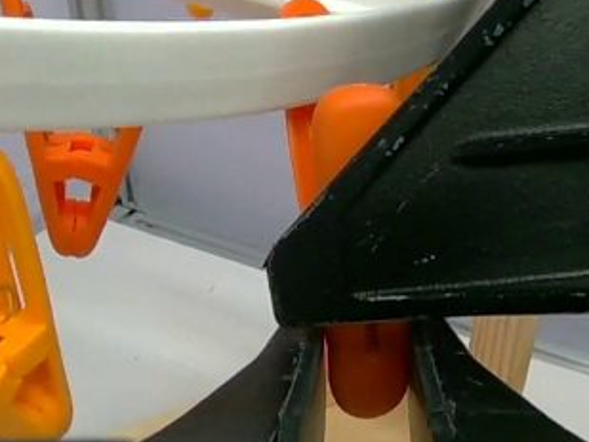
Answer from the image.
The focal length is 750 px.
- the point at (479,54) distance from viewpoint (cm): 10.2
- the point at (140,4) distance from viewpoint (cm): 79.6
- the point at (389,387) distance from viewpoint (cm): 13.0
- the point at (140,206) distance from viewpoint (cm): 93.4
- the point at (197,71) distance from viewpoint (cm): 12.0
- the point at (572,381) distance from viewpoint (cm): 64.1
